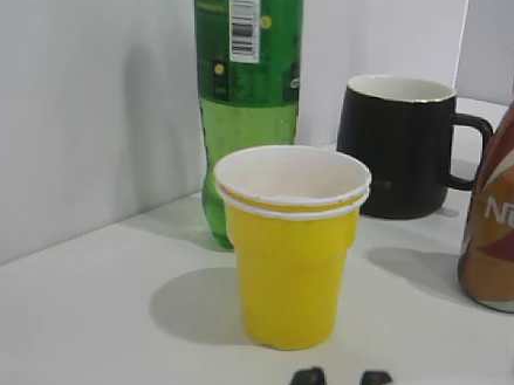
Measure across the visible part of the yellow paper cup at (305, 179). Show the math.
Actual size ≈ 6.8 cm
Endpoints: (217, 179), (370, 179)
Size in pixels = 370 - 217 = 153 px
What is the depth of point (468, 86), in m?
0.790
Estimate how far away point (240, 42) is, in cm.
30.0
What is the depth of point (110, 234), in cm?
36.9
